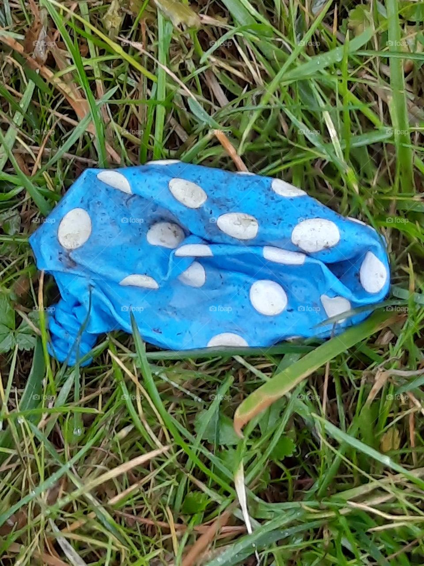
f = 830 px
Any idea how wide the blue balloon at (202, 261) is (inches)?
Approx. 2.0 inches
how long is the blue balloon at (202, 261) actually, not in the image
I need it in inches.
Approx. 3.9 inches
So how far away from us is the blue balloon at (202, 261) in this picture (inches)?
Approx. 9.4 inches
